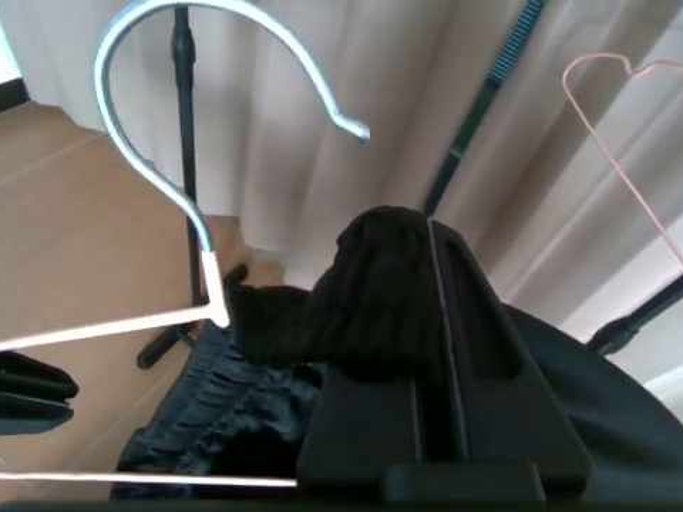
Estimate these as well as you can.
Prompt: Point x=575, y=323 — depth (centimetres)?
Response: 87.5 cm

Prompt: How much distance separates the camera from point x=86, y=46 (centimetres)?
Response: 119.4 cm

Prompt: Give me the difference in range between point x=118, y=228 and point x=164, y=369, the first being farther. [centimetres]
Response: 19.5 cm

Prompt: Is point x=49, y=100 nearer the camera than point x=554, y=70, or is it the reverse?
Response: Point x=554, y=70

